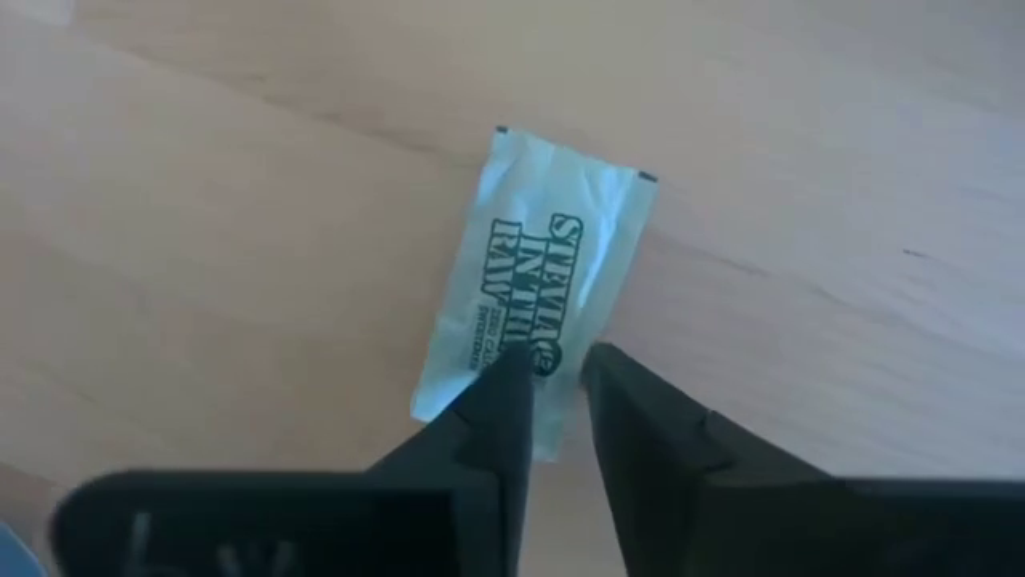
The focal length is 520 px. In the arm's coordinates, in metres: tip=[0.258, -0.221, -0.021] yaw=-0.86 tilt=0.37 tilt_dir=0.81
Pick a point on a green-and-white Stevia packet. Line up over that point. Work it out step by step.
Green-and-white Stevia packet: pixel (529, 297)
Going straight down, the gripper lands at: (563, 372)
Offset right in the image ≈ -0.008 m
Offset up in the image ≈ 0.016 m
Image right, in the arm's axes = (cos(yaw), sin(yaw)) = (cos(-0.86), sin(-0.86)) = (0.652, -0.758)
Image up, in the arm's axes = (-sin(yaw), cos(yaw)) = (0.758, 0.652)
Move = offset right × image right + offset up × image up = -0.008 × (0.652, -0.758) + 0.016 × (0.758, 0.652) = (0.007, 0.016) m
New position = tip + move = (0.258, -0.221) + (0.007, 0.016) = (0.265, -0.205) m
Distance to move = √(0.007² + 0.016²) = 0.017 m
Lined up before moving (within 0.02 m)? 0.017 < 0.02, so yes
